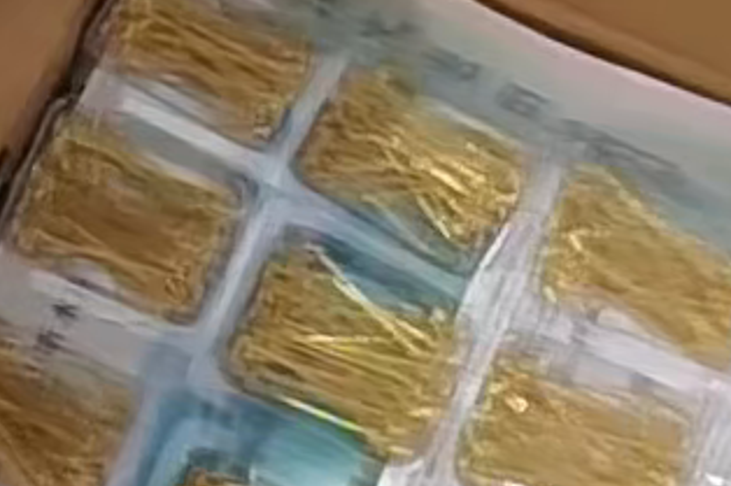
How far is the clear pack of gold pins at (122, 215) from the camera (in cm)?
50.9
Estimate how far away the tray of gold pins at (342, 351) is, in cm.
50.1
